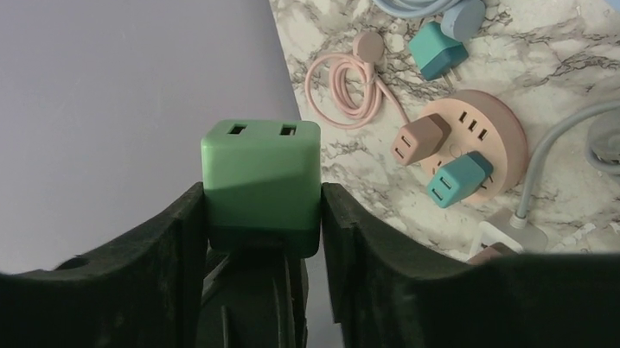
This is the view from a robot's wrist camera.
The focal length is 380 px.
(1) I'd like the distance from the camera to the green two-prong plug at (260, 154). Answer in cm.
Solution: 12.1 cm
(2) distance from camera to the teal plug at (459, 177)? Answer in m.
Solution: 0.320 m
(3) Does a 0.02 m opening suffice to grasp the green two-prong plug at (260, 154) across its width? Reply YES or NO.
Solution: NO
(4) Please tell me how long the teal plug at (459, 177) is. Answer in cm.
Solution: 5.9 cm
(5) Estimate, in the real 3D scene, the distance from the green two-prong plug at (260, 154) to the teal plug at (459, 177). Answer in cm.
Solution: 25.5 cm
